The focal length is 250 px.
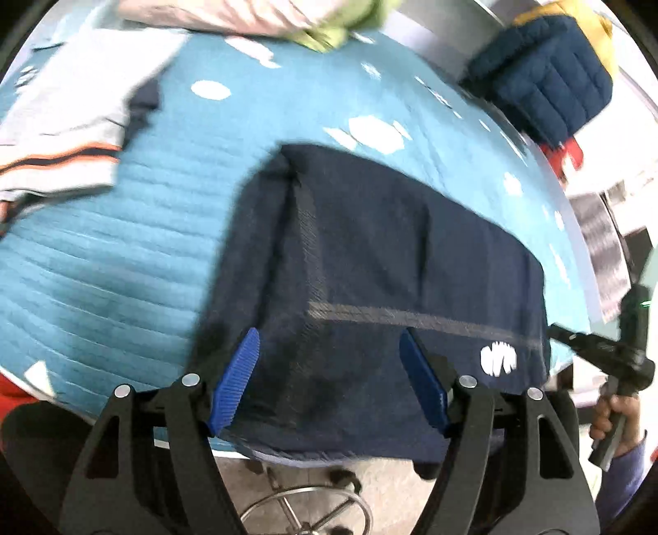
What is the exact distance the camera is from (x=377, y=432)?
155 mm

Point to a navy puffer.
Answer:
(547, 82)

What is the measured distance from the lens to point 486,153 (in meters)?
0.507

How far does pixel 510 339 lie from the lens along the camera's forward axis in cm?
24.0

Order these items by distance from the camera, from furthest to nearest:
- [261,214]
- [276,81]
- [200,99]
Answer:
1. [276,81]
2. [200,99]
3. [261,214]

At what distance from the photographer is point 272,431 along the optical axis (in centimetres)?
13.5

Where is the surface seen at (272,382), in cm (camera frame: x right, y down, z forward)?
(-3.6, 7.2, 14.5)

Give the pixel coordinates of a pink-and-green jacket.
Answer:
(287, 20)

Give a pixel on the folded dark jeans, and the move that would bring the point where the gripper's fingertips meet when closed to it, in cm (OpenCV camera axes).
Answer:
(370, 288), offset (3.1, -2.0, 5.4)

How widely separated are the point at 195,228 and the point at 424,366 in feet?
0.560

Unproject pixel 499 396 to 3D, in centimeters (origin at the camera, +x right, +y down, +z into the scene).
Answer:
(6.1, 4.5, 6.5)

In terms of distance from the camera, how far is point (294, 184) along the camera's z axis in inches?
7.60

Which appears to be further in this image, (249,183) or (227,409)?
(249,183)

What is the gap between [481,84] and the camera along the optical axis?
0.569 m

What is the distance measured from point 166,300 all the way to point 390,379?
166mm

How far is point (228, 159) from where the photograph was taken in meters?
0.199

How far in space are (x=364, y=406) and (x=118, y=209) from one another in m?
0.241

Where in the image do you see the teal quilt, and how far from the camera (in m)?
(123, 255), 0.134 m

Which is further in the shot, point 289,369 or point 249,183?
point 249,183

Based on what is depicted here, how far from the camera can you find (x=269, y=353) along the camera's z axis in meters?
0.151
